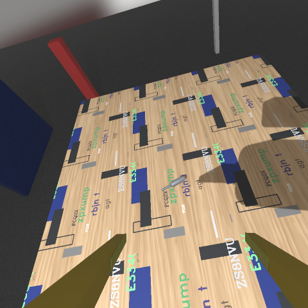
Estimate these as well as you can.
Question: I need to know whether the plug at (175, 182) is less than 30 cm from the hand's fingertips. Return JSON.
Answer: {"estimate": true}

